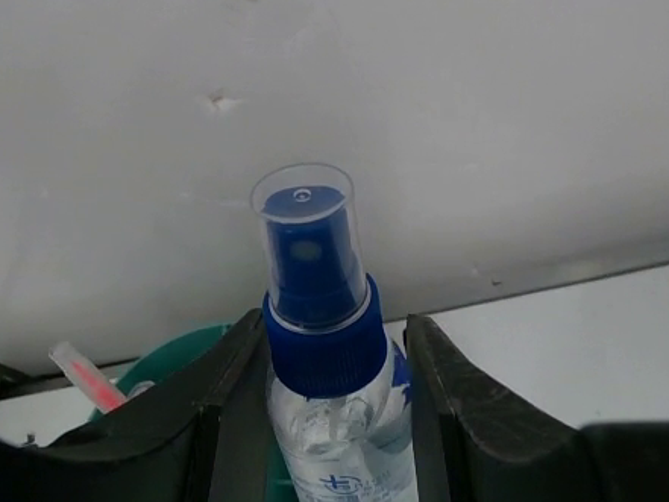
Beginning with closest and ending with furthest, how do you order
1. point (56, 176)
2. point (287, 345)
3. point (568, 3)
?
point (287, 345), point (568, 3), point (56, 176)

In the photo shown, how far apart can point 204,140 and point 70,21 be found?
73mm

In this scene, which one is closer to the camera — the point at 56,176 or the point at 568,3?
the point at 568,3

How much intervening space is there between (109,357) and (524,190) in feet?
1.077

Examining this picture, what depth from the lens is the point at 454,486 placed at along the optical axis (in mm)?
69

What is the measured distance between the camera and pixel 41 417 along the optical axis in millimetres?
414

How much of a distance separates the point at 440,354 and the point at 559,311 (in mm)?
253

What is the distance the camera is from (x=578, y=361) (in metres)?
0.320

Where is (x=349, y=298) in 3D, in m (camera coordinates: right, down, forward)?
(0.003, 0.009, 0.117)

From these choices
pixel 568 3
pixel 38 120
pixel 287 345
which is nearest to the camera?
pixel 287 345

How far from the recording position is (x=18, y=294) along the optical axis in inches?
14.90

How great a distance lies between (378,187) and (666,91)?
144 mm

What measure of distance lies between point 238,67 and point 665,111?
0.200 meters

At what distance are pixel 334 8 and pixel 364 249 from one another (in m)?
0.164

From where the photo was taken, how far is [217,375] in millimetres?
100

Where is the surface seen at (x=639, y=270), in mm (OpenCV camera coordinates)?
(177, 11, 334)

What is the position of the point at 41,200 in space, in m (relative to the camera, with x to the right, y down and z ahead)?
(-0.146, -0.025, 0.303)

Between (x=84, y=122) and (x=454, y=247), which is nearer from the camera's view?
(x=84, y=122)

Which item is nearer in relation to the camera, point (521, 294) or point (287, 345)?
point (287, 345)

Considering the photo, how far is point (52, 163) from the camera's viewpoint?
0.281 m

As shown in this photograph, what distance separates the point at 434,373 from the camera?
0.098 m

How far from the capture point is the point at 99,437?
0.073 m

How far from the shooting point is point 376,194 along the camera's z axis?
31.5 cm
